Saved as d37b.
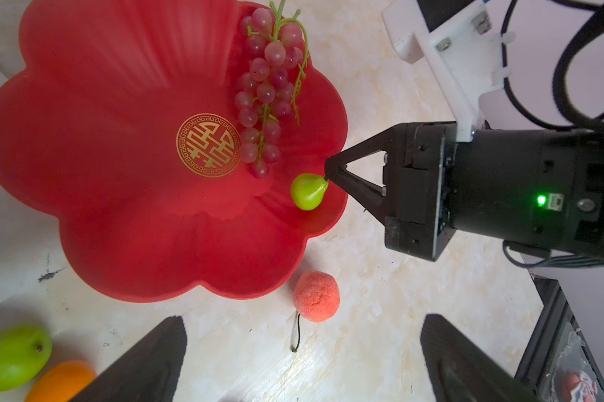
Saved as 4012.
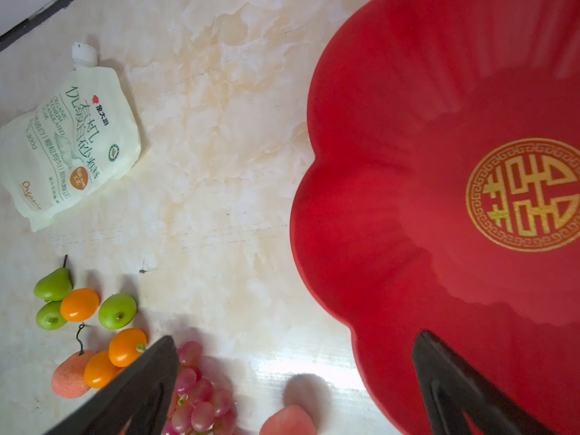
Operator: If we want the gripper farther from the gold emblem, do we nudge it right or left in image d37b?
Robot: Right.
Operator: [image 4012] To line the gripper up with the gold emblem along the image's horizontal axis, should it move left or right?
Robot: Right.
